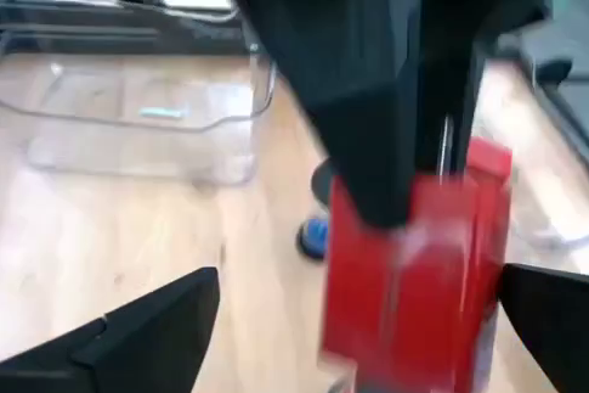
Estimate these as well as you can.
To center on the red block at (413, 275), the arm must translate right.
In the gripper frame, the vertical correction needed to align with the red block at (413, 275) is 7 mm up.
